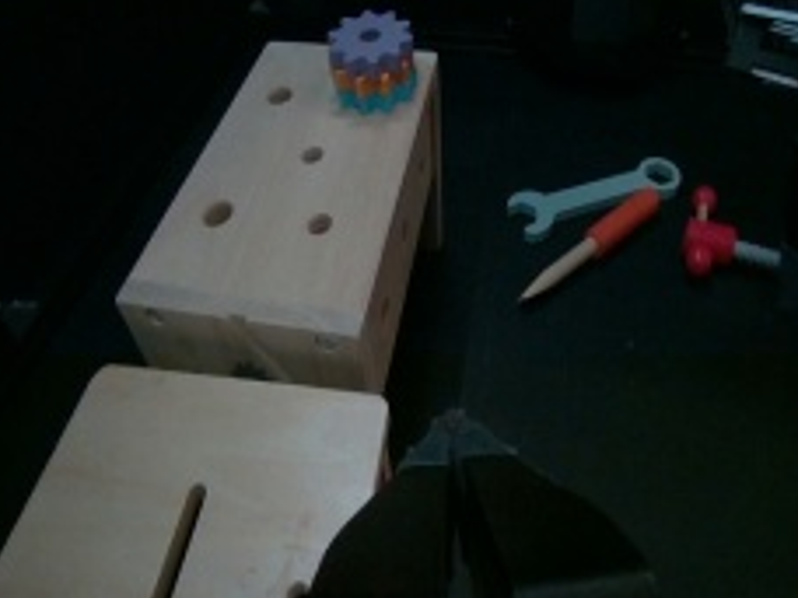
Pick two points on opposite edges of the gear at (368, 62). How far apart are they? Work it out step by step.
Physical span ≈ 3.8 cm
Edges: (330, 66), (410, 58)
Apparent span = √((410 - 330)² + (66 - 58)²) = 80 px
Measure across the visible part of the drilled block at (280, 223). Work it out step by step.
Physical span ≈ 15.1 cm
Edges: (264, 369), (302, 42)
Apparent span = √((302 - 264)² + (369 - 42)²) = 329 px
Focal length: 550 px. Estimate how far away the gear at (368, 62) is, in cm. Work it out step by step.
Distance from the camera = focal length × physical span / apparent span = 550 × 3.8 / 80 = 26.1 cm
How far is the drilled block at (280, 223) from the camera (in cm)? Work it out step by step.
Distance from the camera = focal length × physical span / apparent span = 550 × 15.1 / 329 = 25.2 cm
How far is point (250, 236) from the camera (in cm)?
22.9
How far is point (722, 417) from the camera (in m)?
0.282
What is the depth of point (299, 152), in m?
0.253
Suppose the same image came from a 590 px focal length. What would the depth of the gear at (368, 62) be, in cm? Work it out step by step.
Distance from the camera = focal length × physical span / apparent span = 590 × 3.8 / 80 = 28.0 cm
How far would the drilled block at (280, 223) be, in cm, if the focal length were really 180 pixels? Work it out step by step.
Distance from the camera = focal length × physical span / apparent span = 180 × 15.1 / 329 = 8.3 cm
